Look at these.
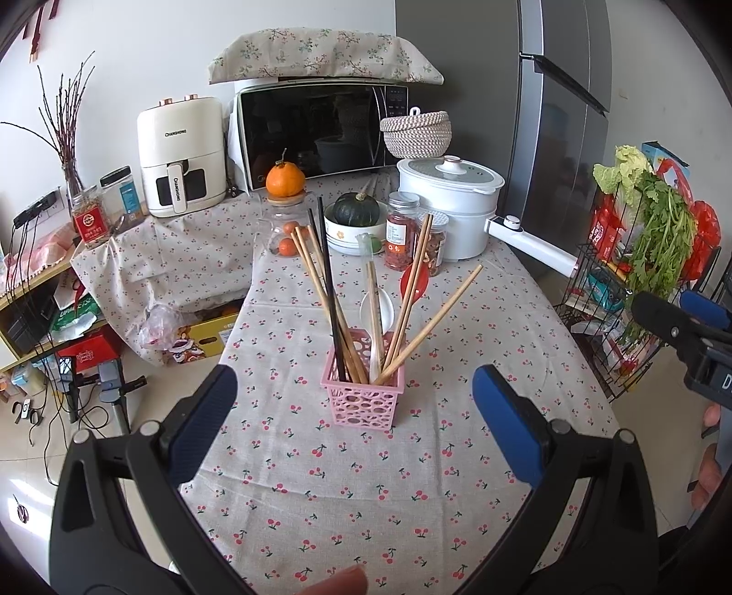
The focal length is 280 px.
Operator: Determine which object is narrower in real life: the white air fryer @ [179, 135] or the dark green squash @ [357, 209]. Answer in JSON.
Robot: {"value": "dark green squash"}
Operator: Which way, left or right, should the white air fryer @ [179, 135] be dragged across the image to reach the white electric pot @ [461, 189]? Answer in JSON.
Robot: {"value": "right"}
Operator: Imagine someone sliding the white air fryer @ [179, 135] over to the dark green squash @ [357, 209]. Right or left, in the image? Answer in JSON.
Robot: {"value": "right"}
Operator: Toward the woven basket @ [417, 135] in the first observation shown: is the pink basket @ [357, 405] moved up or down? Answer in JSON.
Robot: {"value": "up"}
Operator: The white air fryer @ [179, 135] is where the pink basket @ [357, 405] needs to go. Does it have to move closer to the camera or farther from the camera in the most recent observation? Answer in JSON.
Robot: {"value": "farther"}
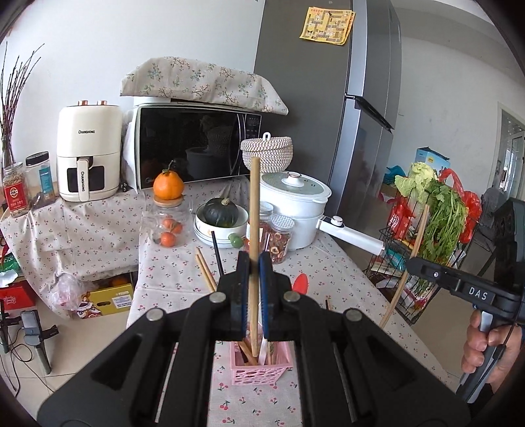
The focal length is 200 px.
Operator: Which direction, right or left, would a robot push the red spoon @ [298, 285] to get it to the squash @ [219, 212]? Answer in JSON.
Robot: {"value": "left"}
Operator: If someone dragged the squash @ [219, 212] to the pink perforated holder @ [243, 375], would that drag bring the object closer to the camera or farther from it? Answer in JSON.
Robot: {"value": "closer"}
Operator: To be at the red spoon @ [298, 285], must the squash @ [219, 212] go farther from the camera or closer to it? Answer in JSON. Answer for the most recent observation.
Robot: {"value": "closer"}
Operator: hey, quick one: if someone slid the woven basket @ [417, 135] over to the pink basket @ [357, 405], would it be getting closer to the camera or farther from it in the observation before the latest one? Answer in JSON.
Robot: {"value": "closer"}
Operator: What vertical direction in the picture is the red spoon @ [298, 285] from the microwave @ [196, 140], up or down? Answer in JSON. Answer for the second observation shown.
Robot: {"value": "down"}
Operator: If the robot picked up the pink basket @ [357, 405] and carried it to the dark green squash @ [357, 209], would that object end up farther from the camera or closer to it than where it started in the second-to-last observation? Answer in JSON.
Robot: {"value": "farther"}
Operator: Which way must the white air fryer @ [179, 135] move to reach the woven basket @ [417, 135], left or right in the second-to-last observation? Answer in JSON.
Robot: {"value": "right"}
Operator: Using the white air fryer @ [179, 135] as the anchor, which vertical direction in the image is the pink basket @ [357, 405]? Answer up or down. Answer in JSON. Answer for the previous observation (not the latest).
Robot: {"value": "down"}
